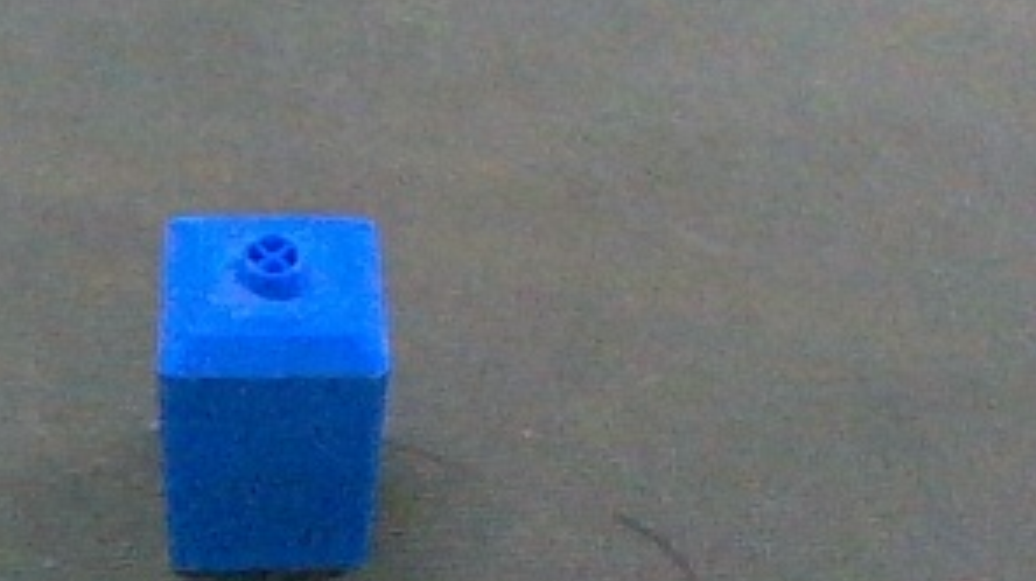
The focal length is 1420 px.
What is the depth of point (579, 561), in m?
0.328
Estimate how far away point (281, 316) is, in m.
0.275
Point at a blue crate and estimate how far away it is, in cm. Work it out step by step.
Location: (271, 330)
Endpoints: (162, 393), (386, 393)
Size in the image = 386 − 162 = 224 px
Physical size ≈ 4.3 cm
Distance from the camera = focal length × physical size / size in the image = 1420 × 4.3 / 224 = 27.3 cm
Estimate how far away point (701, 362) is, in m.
0.376
